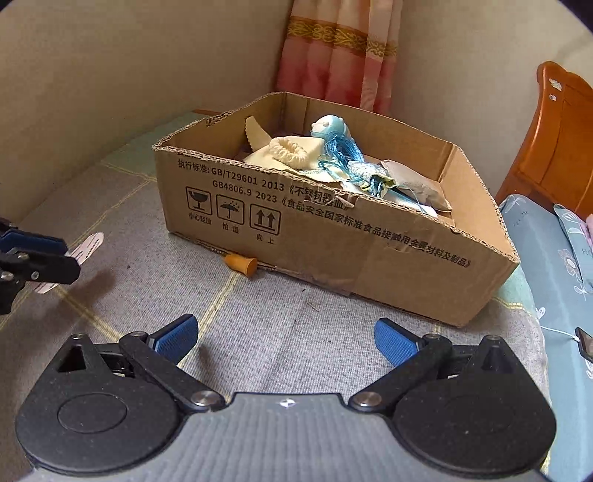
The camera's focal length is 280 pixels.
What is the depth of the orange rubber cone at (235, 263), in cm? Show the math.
Real size ≈ 2.5 cm
Edge pixels: (224, 261), (257, 268)
Apparent size = √((257 - 224)² + (268 - 261)²) = 34 px
Depth = focal length · real size / apparent size = 280 · 2.5 / 34 = 20.6 cm
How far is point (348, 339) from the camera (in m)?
0.170
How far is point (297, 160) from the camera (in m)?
0.256
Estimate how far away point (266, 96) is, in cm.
29.2
